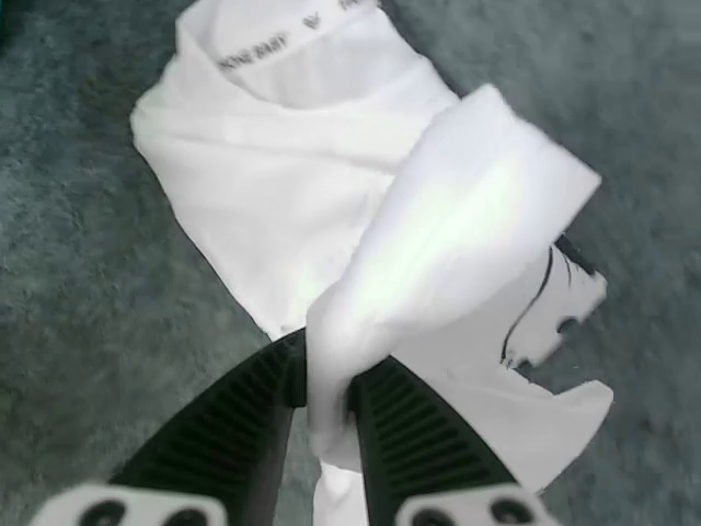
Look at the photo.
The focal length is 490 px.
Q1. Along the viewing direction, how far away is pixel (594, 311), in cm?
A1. Its depth is about 21.7 centimeters.

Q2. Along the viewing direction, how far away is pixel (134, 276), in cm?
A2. Its depth is about 20.2 centimeters.

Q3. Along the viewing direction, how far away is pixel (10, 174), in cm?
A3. Its depth is about 18.9 centimeters.

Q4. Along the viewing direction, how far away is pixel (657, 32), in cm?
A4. Its depth is about 18.8 centimeters.

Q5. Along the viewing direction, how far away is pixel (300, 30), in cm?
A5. Its depth is about 17.4 centimeters.

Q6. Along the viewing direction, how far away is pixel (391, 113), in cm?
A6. Its depth is about 18.1 centimeters.

